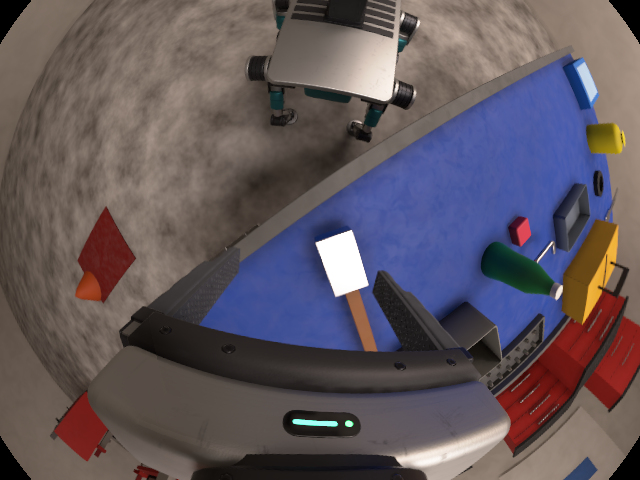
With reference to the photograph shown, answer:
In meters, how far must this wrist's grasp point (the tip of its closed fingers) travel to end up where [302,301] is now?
0.240

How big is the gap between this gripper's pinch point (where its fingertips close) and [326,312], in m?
0.258

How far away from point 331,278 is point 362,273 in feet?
0.165

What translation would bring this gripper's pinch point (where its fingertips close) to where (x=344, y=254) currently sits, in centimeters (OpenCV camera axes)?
(4.9, -0.7, 14.0)

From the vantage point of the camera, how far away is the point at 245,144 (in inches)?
45.66

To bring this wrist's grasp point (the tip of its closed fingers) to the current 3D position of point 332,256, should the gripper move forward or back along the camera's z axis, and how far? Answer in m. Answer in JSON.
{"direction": "forward", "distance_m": 0.140}

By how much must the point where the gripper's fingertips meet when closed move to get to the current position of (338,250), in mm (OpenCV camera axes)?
(39, -13, 139)

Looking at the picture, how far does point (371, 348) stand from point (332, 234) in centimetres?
25.9

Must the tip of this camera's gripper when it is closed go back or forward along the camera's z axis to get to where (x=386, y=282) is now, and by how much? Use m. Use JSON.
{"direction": "back", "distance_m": 0.024}

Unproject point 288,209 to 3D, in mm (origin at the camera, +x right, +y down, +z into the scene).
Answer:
(-50, -49, 357)

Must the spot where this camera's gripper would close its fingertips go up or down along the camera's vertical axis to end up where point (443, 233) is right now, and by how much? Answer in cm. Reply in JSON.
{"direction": "up", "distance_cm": 4.3}

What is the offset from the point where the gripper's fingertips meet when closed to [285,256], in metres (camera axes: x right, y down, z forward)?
(-0.052, 0.000, 0.199)

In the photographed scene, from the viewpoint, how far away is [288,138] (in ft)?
3.824

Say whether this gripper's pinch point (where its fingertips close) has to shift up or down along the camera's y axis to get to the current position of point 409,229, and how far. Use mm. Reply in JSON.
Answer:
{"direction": "up", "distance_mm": 49}

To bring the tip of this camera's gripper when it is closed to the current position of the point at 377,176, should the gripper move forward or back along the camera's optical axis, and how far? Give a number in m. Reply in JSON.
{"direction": "forward", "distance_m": 0.173}

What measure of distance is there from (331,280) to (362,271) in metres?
0.052

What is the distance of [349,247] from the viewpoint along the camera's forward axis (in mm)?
344

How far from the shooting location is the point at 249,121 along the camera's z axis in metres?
1.129

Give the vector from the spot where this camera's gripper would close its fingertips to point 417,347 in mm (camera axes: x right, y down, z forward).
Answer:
(68, 33, -93)

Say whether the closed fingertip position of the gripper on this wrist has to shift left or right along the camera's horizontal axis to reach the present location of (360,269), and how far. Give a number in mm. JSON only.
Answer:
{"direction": "right", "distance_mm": 75}
